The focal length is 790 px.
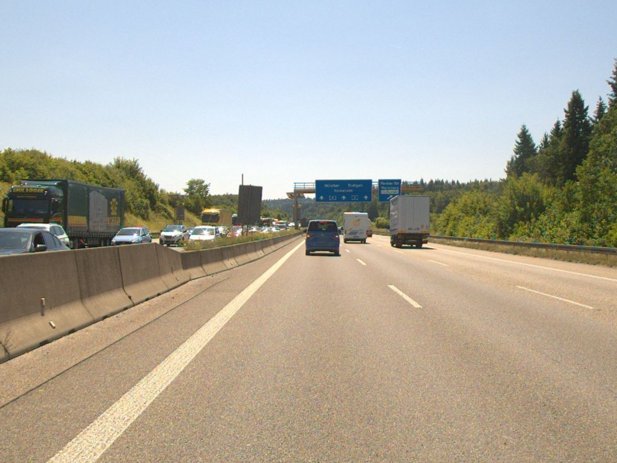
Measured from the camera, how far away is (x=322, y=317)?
13.8 metres

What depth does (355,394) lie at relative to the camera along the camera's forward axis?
731 cm

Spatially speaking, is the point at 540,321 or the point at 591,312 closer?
the point at 540,321

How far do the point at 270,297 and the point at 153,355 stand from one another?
7.95m

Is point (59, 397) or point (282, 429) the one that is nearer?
point (282, 429)

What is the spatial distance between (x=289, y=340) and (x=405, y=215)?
50.8 meters

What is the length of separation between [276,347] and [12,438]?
183 inches

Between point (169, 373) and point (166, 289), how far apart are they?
10.2 m

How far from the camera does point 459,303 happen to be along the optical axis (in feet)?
53.6

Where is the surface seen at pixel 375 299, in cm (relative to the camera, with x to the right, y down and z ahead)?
(146, 141, 1715)

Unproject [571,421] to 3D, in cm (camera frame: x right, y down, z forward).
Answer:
(213, 147, 636)

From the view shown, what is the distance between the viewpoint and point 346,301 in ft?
54.7

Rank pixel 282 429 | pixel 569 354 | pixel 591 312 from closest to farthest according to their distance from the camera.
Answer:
pixel 282 429
pixel 569 354
pixel 591 312

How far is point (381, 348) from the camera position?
10.3 meters

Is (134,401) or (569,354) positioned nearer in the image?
(134,401)

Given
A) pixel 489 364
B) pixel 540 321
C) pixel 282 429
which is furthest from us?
pixel 540 321

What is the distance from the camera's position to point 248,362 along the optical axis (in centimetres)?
904

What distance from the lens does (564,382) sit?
8088 millimetres

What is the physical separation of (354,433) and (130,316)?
28.4ft

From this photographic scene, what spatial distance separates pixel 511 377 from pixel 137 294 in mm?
9431

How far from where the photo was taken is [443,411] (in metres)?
6.72

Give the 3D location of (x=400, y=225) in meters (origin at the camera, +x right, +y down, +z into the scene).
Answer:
(7.19, -0.47, 61.05)

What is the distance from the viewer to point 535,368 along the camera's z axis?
8809 mm
